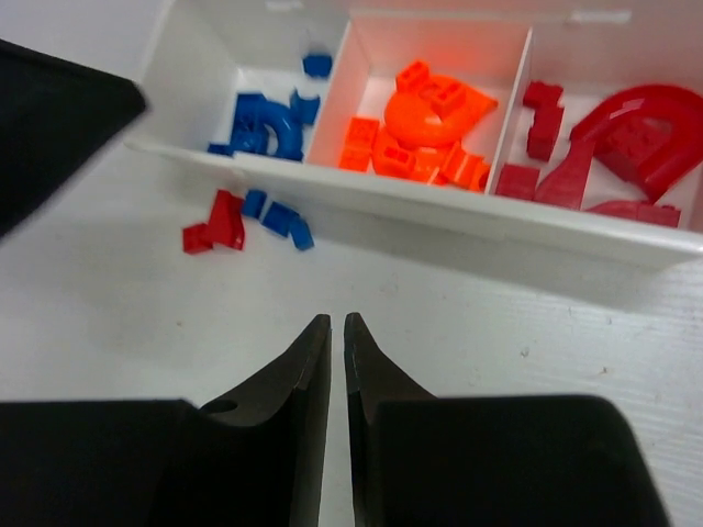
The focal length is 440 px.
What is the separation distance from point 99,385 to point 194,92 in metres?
0.196

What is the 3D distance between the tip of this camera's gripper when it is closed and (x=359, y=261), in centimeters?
8.9

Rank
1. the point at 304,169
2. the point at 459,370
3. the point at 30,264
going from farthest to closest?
the point at 30,264 → the point at 459,370 → the point at 304,169

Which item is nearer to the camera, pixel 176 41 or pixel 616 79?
pixel 616 79

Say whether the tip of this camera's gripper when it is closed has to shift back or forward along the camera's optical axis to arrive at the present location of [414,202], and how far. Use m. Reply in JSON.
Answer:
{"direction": "forward", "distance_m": 0.021}

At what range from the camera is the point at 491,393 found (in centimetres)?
20.0

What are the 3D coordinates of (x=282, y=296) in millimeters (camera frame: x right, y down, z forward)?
(-40, 17, 246)

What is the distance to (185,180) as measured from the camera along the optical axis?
28.7 centimetres

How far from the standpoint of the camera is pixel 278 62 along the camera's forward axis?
27.0 centimetres

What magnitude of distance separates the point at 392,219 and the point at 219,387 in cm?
13.7

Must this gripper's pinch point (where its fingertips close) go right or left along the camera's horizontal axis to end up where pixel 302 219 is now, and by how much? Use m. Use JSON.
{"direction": "left", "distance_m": 0.024}

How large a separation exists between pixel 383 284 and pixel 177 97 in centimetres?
16.2

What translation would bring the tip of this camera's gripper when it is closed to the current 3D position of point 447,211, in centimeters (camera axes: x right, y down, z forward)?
(4.2, -4.1, 2.1)

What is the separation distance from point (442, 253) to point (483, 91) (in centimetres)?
8.6

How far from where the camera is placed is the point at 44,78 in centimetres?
13.9

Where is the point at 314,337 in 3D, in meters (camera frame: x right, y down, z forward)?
(-0.010, 0.019, 0.116)

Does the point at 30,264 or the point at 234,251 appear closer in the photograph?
the point at 234,251

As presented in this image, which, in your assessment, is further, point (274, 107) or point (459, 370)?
point (274, 107)

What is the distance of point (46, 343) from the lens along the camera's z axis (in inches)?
11.87

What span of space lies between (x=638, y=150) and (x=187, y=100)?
237 millimetres

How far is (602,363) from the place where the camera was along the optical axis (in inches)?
7.37

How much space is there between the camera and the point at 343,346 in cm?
10.9

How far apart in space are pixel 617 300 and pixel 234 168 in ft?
0.604

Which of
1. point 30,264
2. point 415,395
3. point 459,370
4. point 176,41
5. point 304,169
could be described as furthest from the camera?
point 30,264

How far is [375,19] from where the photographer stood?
0.210 m

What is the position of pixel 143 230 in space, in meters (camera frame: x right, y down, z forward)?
(-0.142, -0.025, 0.291)

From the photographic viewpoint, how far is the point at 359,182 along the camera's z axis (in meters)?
0.174
